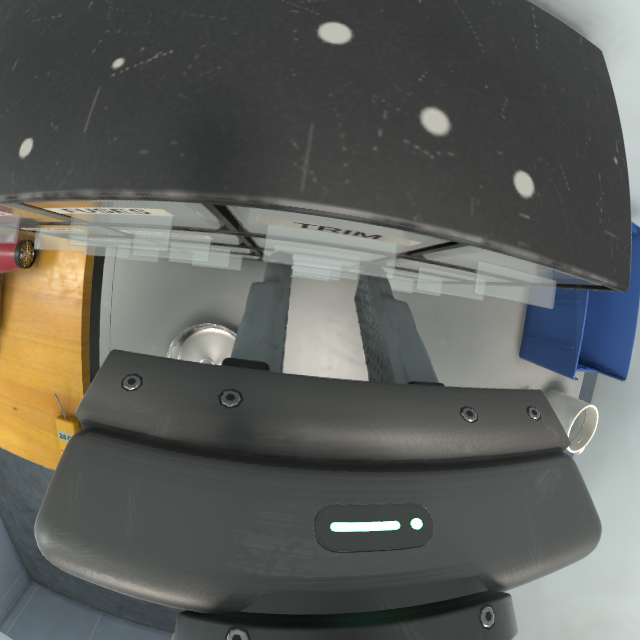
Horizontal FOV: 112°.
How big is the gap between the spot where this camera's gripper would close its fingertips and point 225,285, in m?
0.263

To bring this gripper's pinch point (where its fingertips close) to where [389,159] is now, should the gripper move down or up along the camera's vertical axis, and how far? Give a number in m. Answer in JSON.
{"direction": "up", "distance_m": 0.032}

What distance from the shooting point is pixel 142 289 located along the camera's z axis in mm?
375

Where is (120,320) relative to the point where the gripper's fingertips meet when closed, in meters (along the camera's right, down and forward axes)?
(-0.265, 0.021, 0.225)

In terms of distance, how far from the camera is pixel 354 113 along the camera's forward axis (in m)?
0.092

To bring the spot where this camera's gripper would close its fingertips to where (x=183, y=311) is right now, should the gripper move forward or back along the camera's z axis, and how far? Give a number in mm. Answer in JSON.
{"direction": "forward", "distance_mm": 233}

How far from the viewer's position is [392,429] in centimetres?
5.9

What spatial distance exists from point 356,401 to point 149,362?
44mm

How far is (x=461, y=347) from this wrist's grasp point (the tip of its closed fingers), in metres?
0.342

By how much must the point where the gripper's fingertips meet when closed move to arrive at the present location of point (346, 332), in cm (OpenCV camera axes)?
(3.1, 3.6, 25.6)

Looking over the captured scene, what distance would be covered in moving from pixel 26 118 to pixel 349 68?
0.436 feet

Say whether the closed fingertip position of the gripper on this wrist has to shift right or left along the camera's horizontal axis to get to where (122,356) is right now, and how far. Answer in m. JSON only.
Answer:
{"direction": "left", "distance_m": 0.045}

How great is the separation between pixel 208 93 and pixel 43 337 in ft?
1.924

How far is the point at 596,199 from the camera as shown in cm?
10.5

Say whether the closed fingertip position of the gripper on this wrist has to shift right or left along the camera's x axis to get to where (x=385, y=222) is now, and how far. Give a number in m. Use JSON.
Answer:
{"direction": "right", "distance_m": 0.018}

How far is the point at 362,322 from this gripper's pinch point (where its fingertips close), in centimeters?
3.1

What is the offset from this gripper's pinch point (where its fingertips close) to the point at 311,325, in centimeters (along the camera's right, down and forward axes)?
(-1.3, 2.7, 25.1)

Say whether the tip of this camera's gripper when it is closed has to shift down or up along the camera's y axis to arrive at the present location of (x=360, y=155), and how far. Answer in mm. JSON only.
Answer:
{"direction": "up", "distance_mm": 32}

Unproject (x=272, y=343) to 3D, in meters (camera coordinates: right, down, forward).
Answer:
(-0.014, 0.007, 0.093)

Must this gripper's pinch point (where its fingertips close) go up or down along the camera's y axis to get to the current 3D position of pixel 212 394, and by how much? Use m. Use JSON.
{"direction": "down", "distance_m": 0.034}
